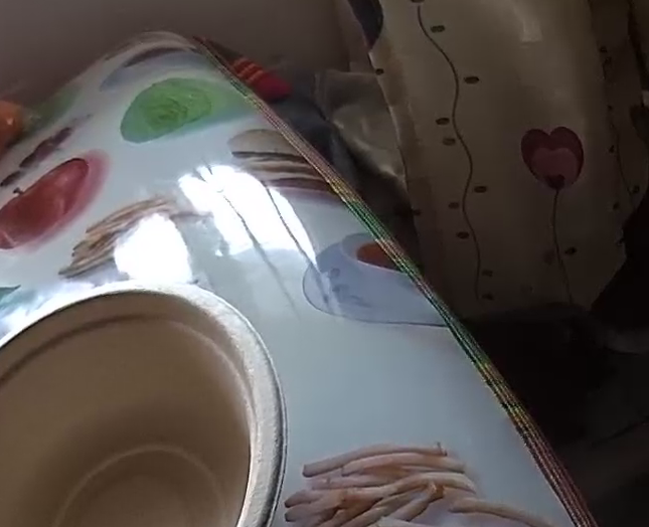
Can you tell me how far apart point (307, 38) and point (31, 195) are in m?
0.377

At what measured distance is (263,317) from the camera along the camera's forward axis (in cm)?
23.4

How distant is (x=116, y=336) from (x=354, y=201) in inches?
5.85

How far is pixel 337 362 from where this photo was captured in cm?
20.9

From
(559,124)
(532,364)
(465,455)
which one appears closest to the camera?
(465,455)

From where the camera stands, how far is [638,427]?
53.5cm

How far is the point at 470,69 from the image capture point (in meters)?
0.386

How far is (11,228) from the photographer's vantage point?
366 millimetres

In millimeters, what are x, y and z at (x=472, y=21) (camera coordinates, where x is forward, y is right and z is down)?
(369, 98, -156)

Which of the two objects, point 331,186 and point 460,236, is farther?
point 460,236

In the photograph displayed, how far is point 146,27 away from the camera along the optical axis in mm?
585

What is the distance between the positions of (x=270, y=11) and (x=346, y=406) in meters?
0.535

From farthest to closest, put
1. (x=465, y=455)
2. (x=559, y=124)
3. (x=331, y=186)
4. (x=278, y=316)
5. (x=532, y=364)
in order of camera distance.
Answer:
(x=532, y=364) > (x=559, y=124) > (x=331, y=186) > (x=278, y=316) > (x=465, y=455)

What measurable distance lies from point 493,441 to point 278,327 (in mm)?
90

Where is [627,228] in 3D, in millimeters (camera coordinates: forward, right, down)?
(422, 224, -37)

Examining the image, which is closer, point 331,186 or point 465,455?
point 465,455

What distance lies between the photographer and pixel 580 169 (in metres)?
0.386

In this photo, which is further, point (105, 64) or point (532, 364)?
point (532, 364)

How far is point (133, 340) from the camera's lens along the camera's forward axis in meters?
0.187

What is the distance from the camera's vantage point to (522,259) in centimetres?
42.3

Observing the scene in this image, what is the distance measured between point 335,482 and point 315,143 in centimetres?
43.0

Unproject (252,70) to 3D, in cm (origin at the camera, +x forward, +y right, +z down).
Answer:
(52.6, -5.6, -17.1)

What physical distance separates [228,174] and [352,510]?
19.6 centimetres
